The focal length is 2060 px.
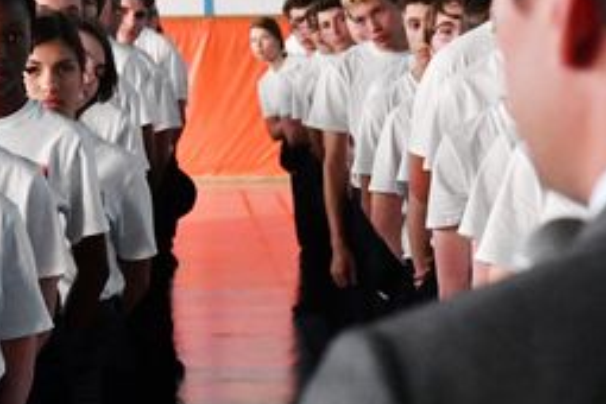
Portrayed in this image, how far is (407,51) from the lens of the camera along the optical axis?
408 inches

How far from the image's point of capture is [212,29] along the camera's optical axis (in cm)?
2240

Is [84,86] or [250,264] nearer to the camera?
[84,86]

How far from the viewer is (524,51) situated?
134 centimetres

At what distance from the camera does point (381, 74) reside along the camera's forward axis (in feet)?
32.2

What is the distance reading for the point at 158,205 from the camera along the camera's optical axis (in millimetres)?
9817

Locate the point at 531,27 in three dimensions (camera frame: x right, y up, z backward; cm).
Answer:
(15, 11, -133)

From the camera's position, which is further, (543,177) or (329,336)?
(329,336)

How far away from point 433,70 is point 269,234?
10659mm

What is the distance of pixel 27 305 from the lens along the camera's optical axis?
4680 millimetres

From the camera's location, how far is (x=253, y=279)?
582 inches

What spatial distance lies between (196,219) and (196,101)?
150 inches

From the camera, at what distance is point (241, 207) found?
1995cm

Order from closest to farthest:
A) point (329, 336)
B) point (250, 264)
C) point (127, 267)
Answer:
point (127, 267) → point (329, 336) → point (250, 264)

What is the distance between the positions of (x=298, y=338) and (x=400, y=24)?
2.69 metres

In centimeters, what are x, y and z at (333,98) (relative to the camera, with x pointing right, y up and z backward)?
(16, 55, -1102)

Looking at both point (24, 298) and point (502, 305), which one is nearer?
point (502, 305)

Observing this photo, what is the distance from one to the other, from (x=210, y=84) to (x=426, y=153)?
15542 millimetres

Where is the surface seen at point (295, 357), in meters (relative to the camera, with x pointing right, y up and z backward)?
(-0.04, -0.86, -11.49)

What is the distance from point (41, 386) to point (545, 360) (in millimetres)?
4282

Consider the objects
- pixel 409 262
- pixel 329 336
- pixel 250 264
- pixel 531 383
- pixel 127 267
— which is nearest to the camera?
pixel 531 383

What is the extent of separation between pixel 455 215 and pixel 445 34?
6.58ft

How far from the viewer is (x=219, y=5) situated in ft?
76.6
